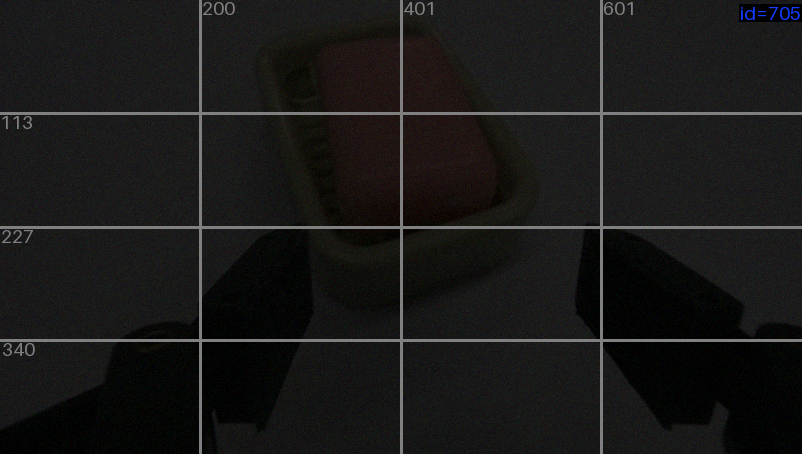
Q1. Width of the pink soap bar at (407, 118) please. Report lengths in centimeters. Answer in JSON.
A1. {"answer_cm": 5.2}

